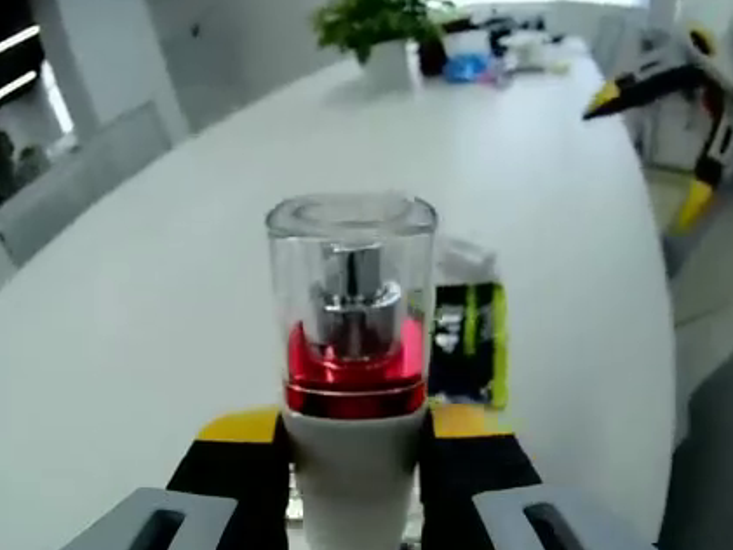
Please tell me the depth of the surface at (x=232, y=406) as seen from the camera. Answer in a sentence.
The camera is separated from the surface at (x=232, y=406) by 271 millimeters.

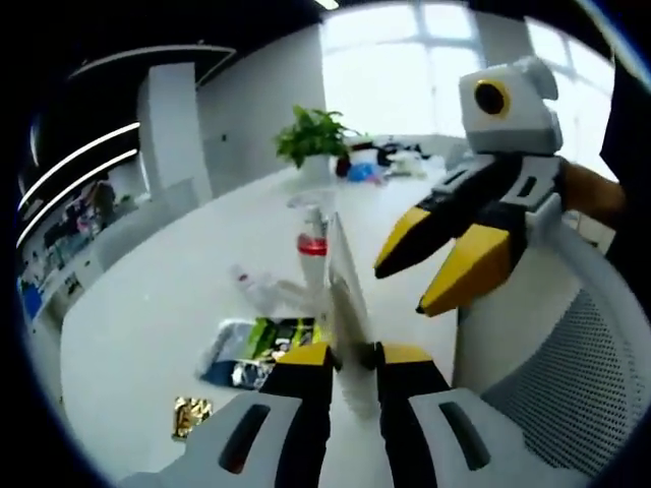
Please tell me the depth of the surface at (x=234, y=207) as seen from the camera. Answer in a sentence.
The camera is separated from the surface at (x=234, y=207) by 785 millimeters.

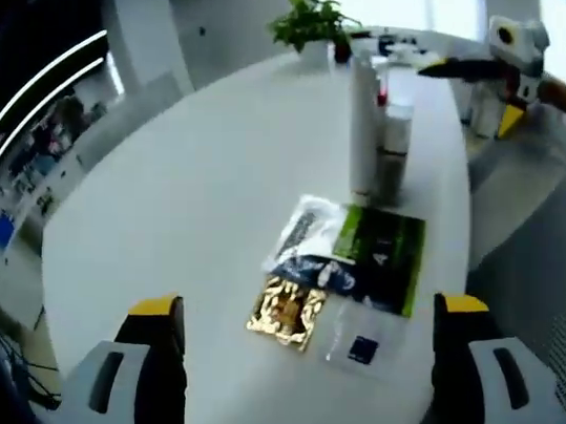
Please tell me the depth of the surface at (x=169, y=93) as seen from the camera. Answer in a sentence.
The camera is separated from the surface at (x=169, y=93) by 1529 millimeters.

